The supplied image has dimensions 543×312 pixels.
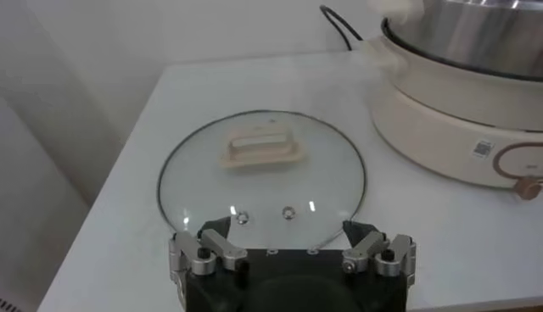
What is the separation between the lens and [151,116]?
501 mm

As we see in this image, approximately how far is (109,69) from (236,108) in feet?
1.117

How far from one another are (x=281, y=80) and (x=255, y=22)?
0.150 meters

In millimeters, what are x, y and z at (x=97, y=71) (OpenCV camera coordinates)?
(-386, -198, 617)

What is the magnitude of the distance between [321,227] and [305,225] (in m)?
0.017

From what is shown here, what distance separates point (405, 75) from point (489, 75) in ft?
0.279

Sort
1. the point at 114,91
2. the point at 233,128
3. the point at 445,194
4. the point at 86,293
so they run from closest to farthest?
the point at 86,293 < the point at 445,194 < the point at 233,128 < the point at 114,91

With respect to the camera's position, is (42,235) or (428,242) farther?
(42,235)

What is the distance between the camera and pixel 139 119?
1.635ft

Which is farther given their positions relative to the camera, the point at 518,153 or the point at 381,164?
the point at 381,164

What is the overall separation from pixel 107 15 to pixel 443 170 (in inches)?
25.87

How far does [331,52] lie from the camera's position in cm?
66.7

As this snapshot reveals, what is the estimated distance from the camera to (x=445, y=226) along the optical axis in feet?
0.996

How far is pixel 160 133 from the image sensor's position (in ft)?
1.506

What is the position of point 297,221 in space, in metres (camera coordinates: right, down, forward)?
(0.028, 0.067, 0.307)

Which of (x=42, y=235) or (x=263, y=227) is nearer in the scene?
(x=263, y=227)

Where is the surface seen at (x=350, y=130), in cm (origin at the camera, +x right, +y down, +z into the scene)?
(12.5, -4.8, 44.1)

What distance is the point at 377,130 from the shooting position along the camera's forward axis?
0.438 m

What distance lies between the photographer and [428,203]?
12.91 inches

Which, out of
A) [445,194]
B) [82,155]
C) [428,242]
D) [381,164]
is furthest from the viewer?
[82,155]

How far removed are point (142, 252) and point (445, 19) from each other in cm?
38.3

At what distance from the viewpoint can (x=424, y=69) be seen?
30.3cm

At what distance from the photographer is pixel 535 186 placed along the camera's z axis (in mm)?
309
